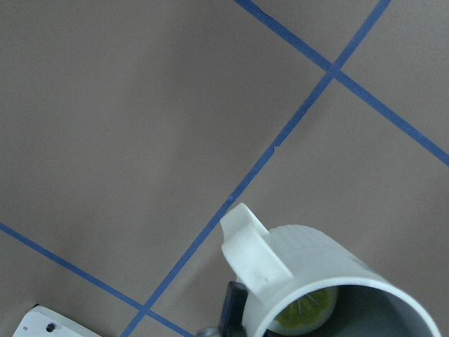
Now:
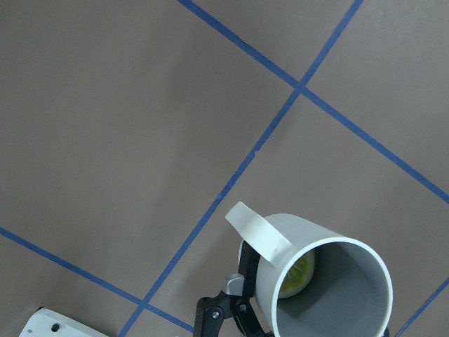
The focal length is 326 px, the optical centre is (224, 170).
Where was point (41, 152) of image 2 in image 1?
[33, 138]
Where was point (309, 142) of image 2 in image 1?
[341, 138]
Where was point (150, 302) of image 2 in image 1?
[152, 309]
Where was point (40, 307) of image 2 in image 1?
[36, 305]
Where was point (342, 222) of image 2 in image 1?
[377, 235]
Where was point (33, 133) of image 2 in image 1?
[24, 117]
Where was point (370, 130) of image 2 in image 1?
[419, 126]
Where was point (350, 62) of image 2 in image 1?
[399, 40]
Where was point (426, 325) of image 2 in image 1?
out of view
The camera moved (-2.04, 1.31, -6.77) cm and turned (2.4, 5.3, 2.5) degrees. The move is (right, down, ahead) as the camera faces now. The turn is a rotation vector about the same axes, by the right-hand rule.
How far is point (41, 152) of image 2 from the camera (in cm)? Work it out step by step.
Same point in image 1: (33, 138)
Lens distortion: small
With the camera's turn undone = (33, 138) rotated by (-2.4, -5.3, -2.5) degrees = (-10, 160)
Shift in x = -10 - 41 = -51 px
Pixels from centre = -10 - 224 = -234 px
Depth = (focal length * move right - pixels from centre * move ahead) / shift = (326 * (-2.04) - (-234) * (-6.77)) / (-51) = (-665.04 - 1584.18) / (-51) = -2249.22 / (-51) = 44.1 cm
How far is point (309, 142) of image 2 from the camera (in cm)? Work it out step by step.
Same point in image 1: (341, 138)
Lens distortion: small
With the camera's turn undone = (341, 138) rotated by (-2.4, -5.3, -2.5) degrees = (306, 148)
Shift in y = 148 - 142 = 6 px, too small to triangulate
Depth by eye: about 45.4 cm
